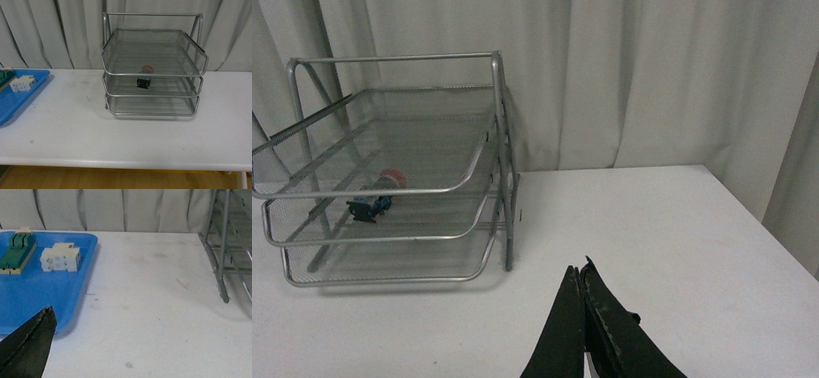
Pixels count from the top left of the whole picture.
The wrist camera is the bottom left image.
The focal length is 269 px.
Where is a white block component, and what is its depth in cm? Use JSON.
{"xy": [60, 257], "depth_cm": 56.7}
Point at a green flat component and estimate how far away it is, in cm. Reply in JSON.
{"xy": [15, 256], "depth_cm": 58.2}
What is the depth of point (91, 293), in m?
0.527
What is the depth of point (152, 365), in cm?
38.6
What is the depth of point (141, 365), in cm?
38.6
